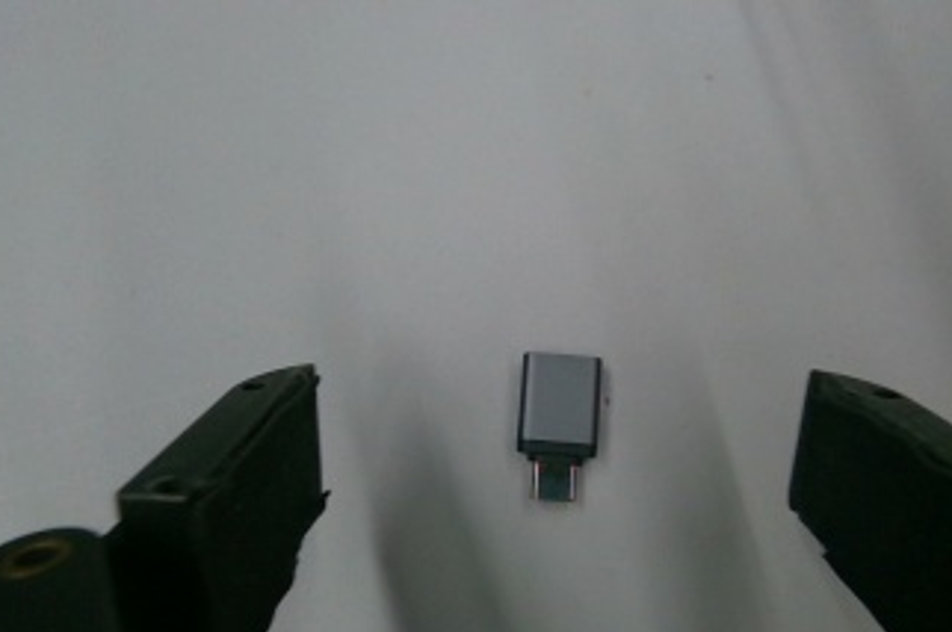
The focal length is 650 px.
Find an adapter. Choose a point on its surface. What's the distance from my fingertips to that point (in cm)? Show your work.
Where the fingertips would meet: at (543, 391), depth ≈ 11.2 cm
Adapter: at (560, 379), depth ≈ 11.8 cm
Forward = object depth − fingertip depth = 11.8 − 11.2 = 0.6 cm
Right of the fingertips ≈ 0.4 cm
Down from the fingertips ≈ -0.2 cm
Total distance = √(forward² + right² + down²) = √(0.6² + 0.4² + (-0.2)²) = 0.7 cm
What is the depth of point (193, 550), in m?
0.06
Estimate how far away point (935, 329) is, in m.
0.12
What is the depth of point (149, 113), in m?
0.14
